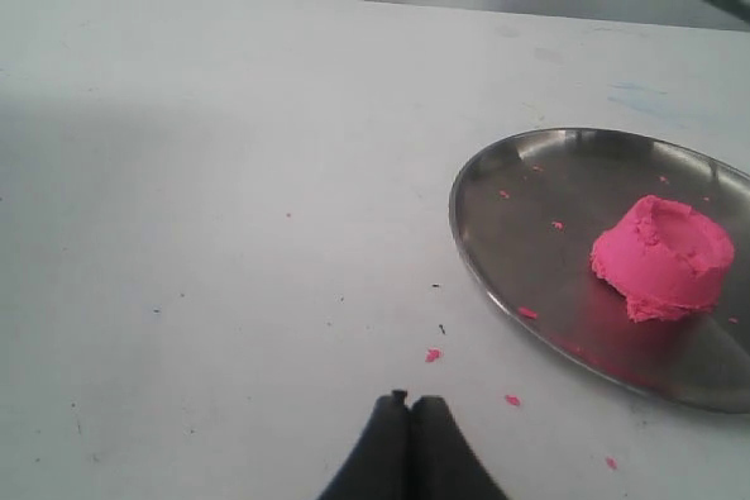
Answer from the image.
Pulling the pink dough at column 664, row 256 to centre it in the picture: is the leading edge its right or left side?
(a) left (b) right
(a) left
Hit the pink dough from its right side, as seen in the image: would it move toward the picture's middle?
(a) yes (b) no
(a) yes
